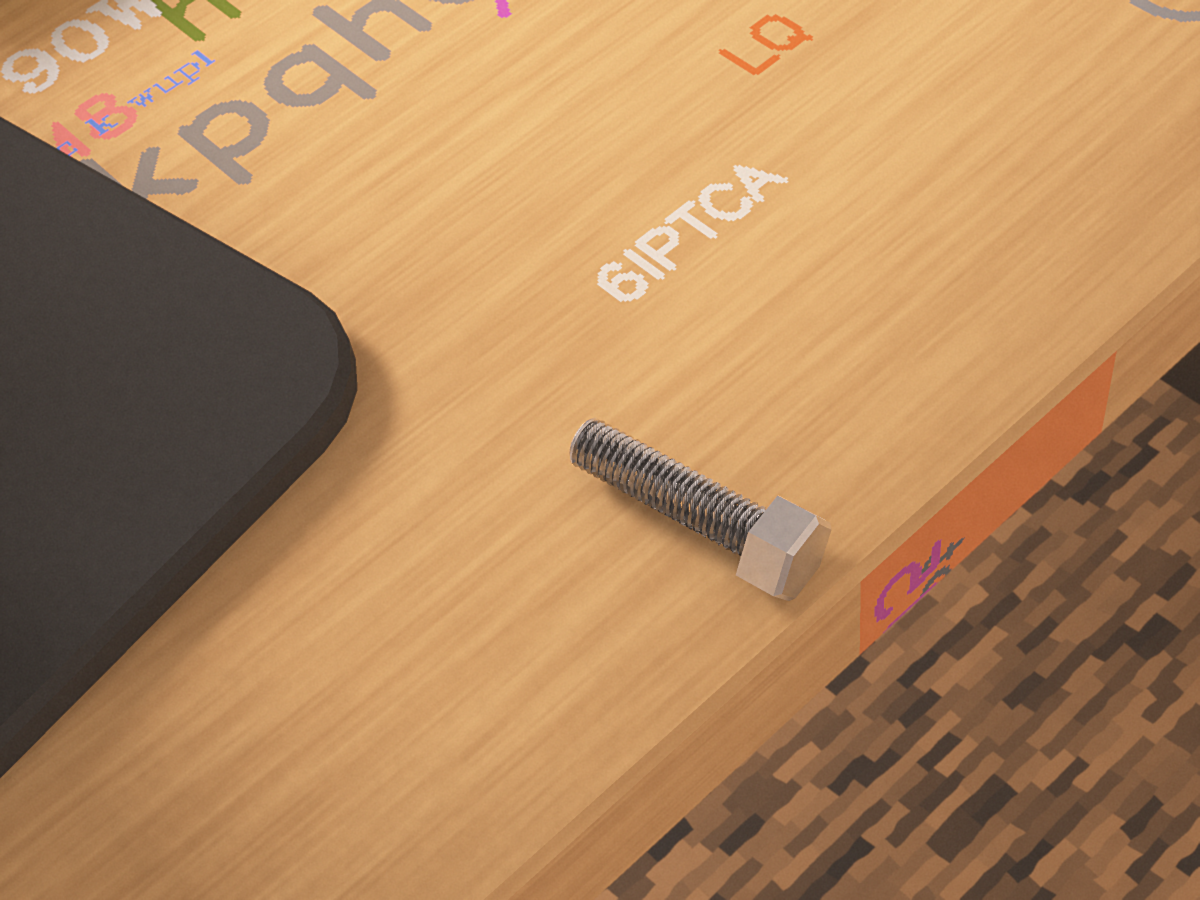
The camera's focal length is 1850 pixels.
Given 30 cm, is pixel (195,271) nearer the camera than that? No.
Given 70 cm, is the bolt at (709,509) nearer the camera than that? Yes.
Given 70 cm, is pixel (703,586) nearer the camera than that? Yes.
